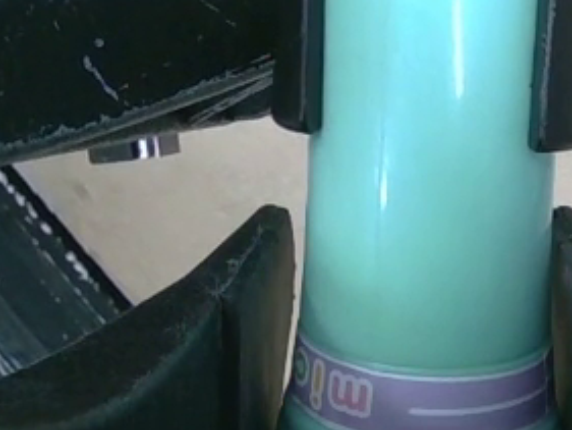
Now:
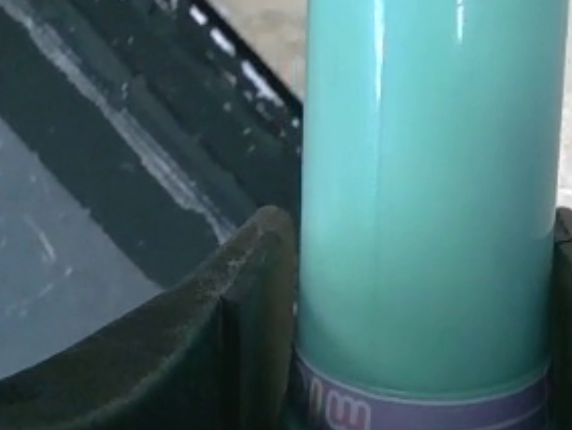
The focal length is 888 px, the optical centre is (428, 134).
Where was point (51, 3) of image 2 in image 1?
[19, 340]
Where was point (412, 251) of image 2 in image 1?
moved
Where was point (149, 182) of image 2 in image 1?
out of view
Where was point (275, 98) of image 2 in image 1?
out of view
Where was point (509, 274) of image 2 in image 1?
moved
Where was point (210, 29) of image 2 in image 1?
hidden
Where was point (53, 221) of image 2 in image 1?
out of view
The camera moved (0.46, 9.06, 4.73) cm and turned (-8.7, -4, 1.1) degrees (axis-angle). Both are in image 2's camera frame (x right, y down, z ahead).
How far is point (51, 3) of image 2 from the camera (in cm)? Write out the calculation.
Match in image 1: (19, 340)
Lens distortion: small
Without the rotation = (19, 340) rotated by (8.7, 4, -1.1) degrees = (103, 205)
Shift in y = 205 - 3 = 202 px
Pixels from centre = 205 - 134 = 71 px
Depth = (focal length * move down - pixels from centre * move ahead) / shift = (888 * 9.06 - 71 * 4.73) / 202 = (8045.28 - 335.83) / 202 = 7709.45 / 202 = 38.2 cm
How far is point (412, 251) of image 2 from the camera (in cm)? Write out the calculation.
Match in image 1: it moved, so can't triangulate
Depth: about 10.7 cm
